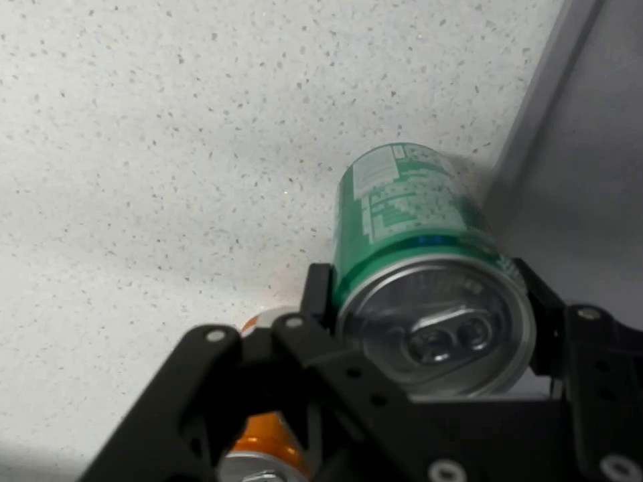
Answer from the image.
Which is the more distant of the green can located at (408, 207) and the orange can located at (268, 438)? The orange can.
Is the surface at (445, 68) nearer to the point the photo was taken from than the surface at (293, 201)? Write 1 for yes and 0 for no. 1
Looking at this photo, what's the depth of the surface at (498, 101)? 233 mm.
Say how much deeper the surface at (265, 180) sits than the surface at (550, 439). 180 mm.
